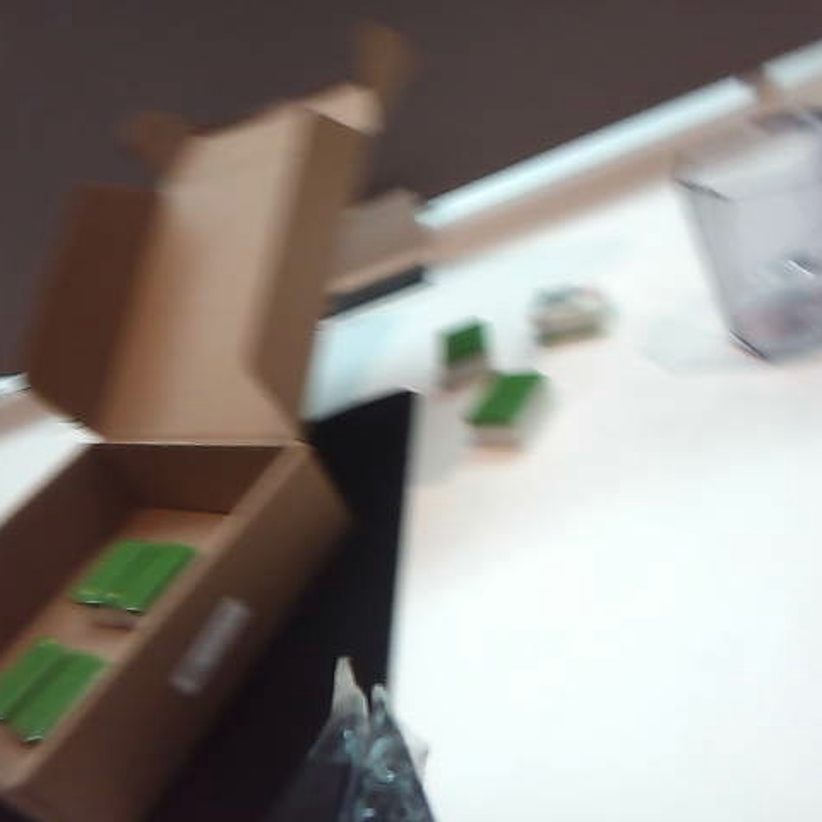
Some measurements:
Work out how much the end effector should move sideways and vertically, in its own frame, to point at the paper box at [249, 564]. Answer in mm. The gripper should go 83 mm to the left and 170 mm down.
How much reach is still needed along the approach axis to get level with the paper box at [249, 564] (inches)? Looks like 8.2 in.
